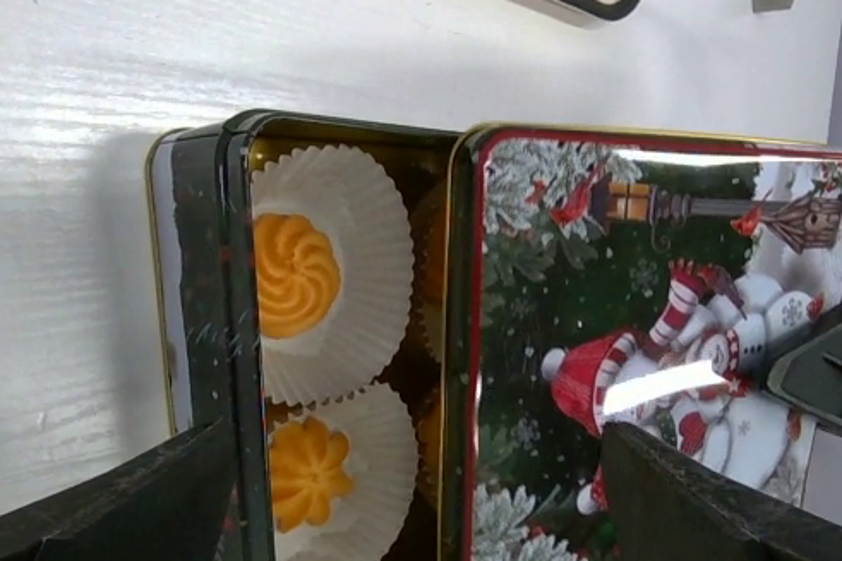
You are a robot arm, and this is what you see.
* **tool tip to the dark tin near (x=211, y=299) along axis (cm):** 4.7
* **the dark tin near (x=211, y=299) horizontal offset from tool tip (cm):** 5.7 to the left
